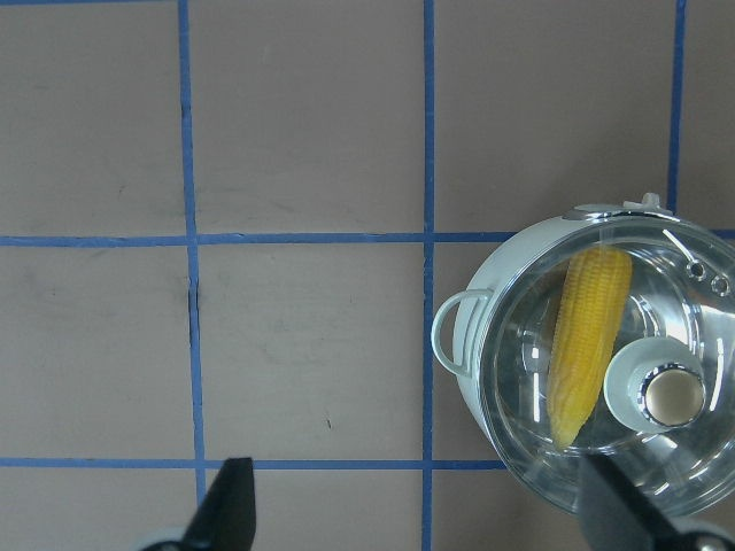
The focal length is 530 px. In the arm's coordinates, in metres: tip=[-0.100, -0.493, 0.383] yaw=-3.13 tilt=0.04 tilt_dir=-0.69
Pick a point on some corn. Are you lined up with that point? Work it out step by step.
Corn: at (595, 289)
Spot straight below the gripper: (393, 302)
Error right in the image ≈ 0.168 m
Error up in the image ≈ 0.022 m
Image right, in the arm's axes = (cos(yaw), sin(yaw)) = (cos(-3.13), sin(-3.13)) = (-1.000, -0.012)
Image up, in the arm's axes = (-sin(yaw), cos(yaw)) = (0.012, -1.000)
Move = error right × image right + error up × image up = 0.168 × (-1.000, -0.012) + 0.022 × (0.012, -1.000) = (-0.168, -0.024) m
Target = tip + move = (-0.100, -0.493) + (-0.168, -0.024) = (-0.268, -0.517) m
Length of the move = √((-0.168)² + (-0.024)²) = 0.170 m
Lined up (within 0.02 m)? 0.170 ≥ 0.02, so no
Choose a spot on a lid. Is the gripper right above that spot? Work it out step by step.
Lid: at (644, 280)
Spot straight below the gripper: (393, 302)
Error right in the image ≈ 0.224 m
Error up in the image ≈ 0.026 m
Image right, in the arm's axes = (cos(yaw), sin(yaw)) = (cos(-3.13), sin(-3.13)) = (-1.000, -0.012)
Image up, in the arm's axes = (-sin(yaw), cos(yaw)) = (0.012, -1.000)
Move = error right × image right + error up × image up = 0.224 × (-1.000, -0.012) + 0.026 × (0.012, -1.000) = (-0.224, -0.029) m
Target = tip + move = (-0.100, -0.493) + (-0.224, -0.029) = (-0.324, -0.522) m
Length of the move = √((-0.224)² + (-0.029)²) = 0.226 m
Lined up (within 0.02 m)? 0.226 ≥ 0.02, so no
